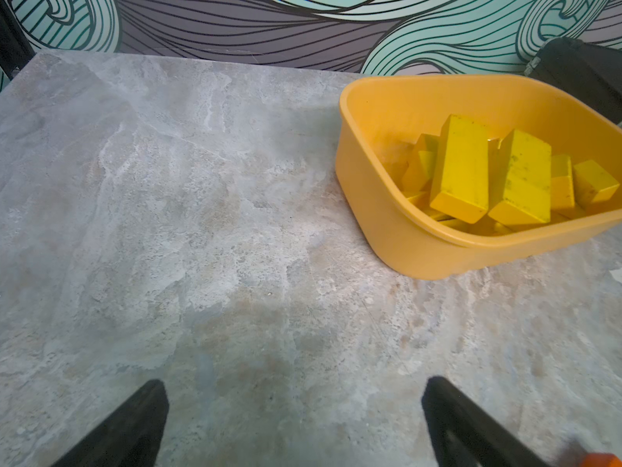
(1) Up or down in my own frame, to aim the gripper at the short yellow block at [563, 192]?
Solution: up
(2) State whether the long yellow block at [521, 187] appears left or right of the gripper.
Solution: right
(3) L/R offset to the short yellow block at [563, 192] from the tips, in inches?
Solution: right by 7.8 in
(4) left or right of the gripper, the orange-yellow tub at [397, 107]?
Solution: right
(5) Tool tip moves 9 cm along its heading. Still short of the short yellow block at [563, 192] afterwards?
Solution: yes
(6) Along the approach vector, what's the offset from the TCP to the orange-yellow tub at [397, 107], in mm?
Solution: 194 mm
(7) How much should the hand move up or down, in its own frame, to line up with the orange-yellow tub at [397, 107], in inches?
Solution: up by 3.1 in
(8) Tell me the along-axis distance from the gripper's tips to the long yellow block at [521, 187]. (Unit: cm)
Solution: 10.1 cm
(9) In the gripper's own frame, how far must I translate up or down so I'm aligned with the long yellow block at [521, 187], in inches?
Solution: up by 1.5 in
